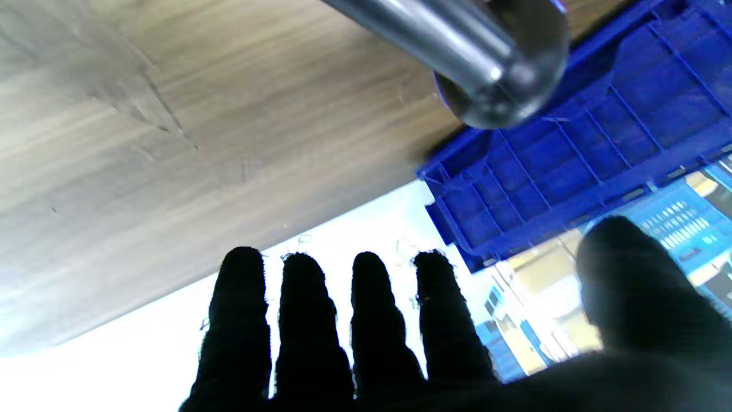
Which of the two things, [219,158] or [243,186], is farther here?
[243,186]

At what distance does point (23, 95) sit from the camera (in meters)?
0.12

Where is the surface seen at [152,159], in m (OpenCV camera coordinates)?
(-0.126, -0.025, 0.178)

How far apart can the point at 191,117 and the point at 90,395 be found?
49.3 cm

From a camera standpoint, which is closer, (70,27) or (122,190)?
(70,27)

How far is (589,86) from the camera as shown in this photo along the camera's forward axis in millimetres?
249

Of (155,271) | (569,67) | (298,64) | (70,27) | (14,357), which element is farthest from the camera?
(14,357)

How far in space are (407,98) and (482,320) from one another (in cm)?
34.7

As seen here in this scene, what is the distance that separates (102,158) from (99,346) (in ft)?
1.39

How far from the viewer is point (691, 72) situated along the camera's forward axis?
215 millimetres

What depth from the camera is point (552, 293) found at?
1.442ft

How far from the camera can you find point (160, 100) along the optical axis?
5.72 inches

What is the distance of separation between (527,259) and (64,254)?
0.52 metres

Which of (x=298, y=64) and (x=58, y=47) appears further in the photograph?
(x=298, y=64)

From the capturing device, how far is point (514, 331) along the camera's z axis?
1.413 ft

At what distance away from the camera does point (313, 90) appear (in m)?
0.19

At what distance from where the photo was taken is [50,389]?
415mm

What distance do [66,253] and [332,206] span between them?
0.25 meters

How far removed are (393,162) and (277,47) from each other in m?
0.22

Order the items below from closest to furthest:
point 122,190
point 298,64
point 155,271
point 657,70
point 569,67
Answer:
1. point 298,64
2. point 122,190
3. point 657,70
4. point 569,67
5. point 155,271

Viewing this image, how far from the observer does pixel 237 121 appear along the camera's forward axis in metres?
0.18

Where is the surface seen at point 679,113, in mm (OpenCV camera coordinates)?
(221, -64, 220)

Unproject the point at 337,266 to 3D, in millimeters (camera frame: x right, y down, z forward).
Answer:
(-50, 94, 459)
